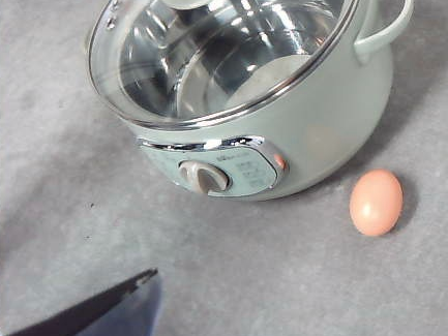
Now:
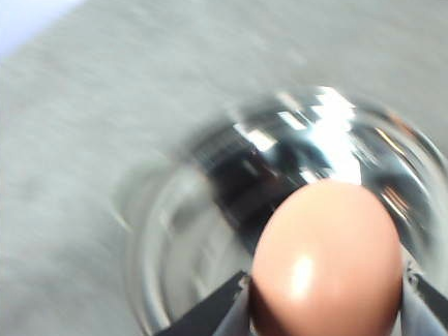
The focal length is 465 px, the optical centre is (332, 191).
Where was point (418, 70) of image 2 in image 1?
out of view
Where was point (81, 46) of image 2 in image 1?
out of view
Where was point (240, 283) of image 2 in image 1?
on the gripper
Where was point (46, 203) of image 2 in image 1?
[43, 105]
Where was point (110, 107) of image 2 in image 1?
[81, 20]
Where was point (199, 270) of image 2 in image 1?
[165, 95]
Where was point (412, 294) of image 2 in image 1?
on the gripper
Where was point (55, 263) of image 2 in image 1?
[59, 145]
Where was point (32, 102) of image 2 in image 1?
[16, 35]
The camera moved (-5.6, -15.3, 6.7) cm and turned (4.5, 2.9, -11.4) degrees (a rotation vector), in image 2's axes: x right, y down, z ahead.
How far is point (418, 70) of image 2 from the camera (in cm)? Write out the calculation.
Same point in image 1: out of view, so can't triangulate
Depth by eye ~ 56.7 cm
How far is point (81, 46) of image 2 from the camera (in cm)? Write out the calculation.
Same point in image 1: out of view, so can't triangulate
Depth by eye ~ 69.1 cm
